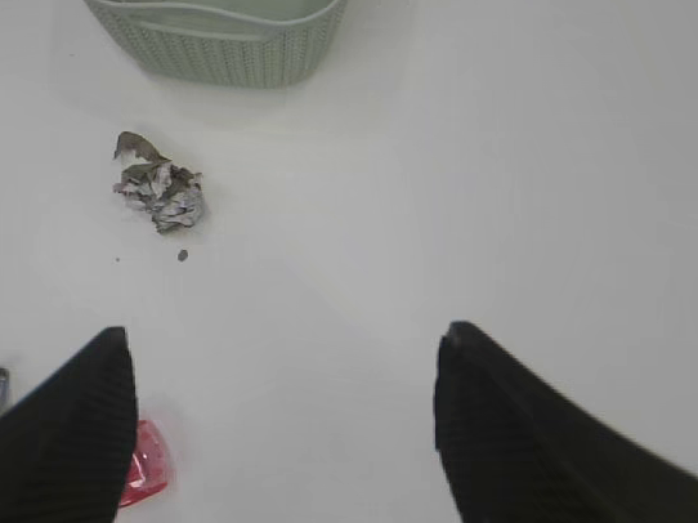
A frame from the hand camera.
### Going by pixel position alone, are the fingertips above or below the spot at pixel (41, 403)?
The fingertips appear above the spot at pixel (41, 403) in the photo.

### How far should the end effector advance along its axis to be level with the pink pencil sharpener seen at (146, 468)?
The forward offset of the pink pencil sharpener seen at (146, 468) from the gripper's fingertips along the tool axis is 14 cm.

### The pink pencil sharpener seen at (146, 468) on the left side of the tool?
Yes

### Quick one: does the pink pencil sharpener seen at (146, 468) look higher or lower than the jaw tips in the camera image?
The pink pencil sharpener seen at (146, 468) is lower in the camera image.

